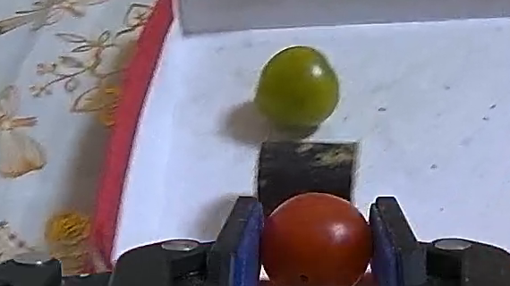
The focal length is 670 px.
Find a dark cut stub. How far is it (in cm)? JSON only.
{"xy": [309, 167], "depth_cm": 22.1}
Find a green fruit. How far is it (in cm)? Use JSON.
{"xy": [297, 87], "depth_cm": 27.5}
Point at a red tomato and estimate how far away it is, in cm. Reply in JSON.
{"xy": [318, 246], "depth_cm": 13.4}
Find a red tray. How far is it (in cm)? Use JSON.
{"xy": [134, 121], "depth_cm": 25.5}
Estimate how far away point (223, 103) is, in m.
0.304
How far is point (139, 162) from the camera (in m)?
0.251
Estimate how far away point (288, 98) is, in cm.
27.5
